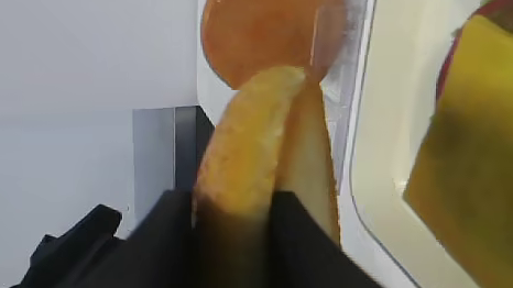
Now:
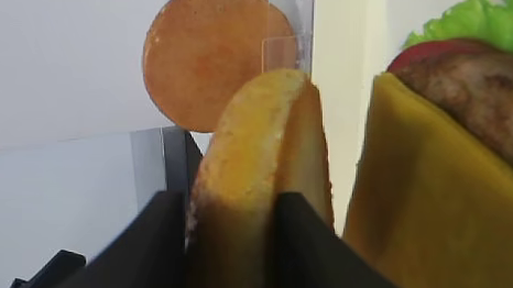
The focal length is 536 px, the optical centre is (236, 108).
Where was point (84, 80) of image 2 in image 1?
[104, 54]
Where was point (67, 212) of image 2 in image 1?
[67, 189]
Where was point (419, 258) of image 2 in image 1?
[497, 182]
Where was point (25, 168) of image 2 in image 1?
[29, 142]
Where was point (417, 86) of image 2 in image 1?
[509, 26]
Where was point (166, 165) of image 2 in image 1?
[176, 145]
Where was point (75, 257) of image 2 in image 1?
[112, 213]
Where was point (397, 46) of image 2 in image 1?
[460, 12]
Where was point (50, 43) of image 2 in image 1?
[75, 14]
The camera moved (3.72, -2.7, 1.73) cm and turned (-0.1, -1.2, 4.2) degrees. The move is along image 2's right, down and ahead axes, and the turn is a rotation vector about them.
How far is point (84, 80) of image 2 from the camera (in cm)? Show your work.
Same point in image 1: (104, 54)
Lens distortion: small
With the camera's turn undone = (104, 54) rotated by (0.1, 1.2, -4.2) degrees = (112, 63)
Parallax in x = 112 - 84 = 28 px
Pixels from centre = 112 - 236 = -124 px
Depth = (focal length × move right - pixels from centre × move ahead) / parallax = (536 × 3.72 - (-124) × 1.73) / 28 = (1993.92 - (-214.52)) / 28 = 2208.44 / 28 = 78.9 cm
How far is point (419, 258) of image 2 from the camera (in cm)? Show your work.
Same point in image 1: (497, 182)
Lens distortion: small
With the camera's turn undone = (497, 182) rotated by (0.1, 1.2, -4.2) degrees = (516, 162)
Parallax in x = 516 - 419 = 97 px
Pixels from centre = 516 - 236 = 280 px
Depth = (focal length × move right - pixels from centre × move ahead) / parallax = (536 × 3.72 - 280 × 1.73) / 97 = (1993.92 - 484.4) / 97 = 1509.52 / 97 = 15.6 cm
